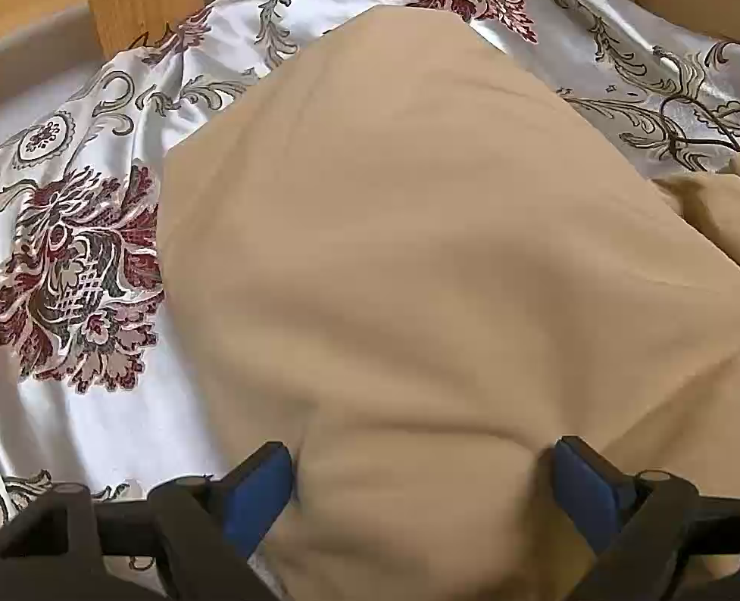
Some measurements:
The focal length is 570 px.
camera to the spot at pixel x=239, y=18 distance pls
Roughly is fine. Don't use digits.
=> Forty-five centimetres
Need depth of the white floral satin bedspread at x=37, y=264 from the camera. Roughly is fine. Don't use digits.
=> Thirty-two centimetres
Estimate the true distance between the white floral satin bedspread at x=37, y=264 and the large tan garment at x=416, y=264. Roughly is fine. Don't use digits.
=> Twenty-eight centimetres
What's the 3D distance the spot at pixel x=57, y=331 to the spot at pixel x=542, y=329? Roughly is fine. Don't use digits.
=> Twenty-seven centimetres
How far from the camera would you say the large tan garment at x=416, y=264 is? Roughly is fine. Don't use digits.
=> Seventeen centimetres
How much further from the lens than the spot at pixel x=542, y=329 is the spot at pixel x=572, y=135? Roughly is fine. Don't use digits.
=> Four centimetres
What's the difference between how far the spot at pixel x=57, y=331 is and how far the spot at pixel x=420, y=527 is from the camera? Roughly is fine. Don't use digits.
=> Fifteen centimetres
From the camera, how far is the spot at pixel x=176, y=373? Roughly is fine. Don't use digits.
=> Twenty-seven centimetres
